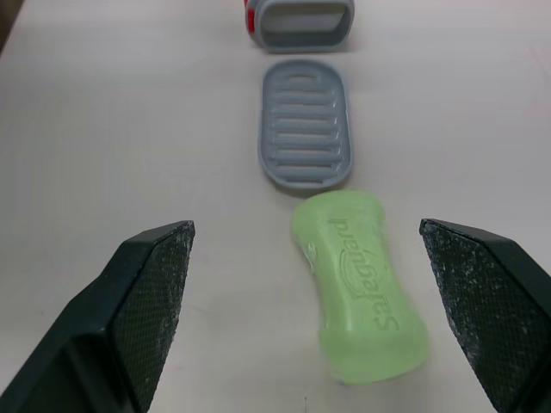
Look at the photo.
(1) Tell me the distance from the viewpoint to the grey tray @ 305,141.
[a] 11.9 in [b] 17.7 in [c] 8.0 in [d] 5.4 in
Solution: c
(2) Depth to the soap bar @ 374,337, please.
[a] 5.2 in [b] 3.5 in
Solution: a
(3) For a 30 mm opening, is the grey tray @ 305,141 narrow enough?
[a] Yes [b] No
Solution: b
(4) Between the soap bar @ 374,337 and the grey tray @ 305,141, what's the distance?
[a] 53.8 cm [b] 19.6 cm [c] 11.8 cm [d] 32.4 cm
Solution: c
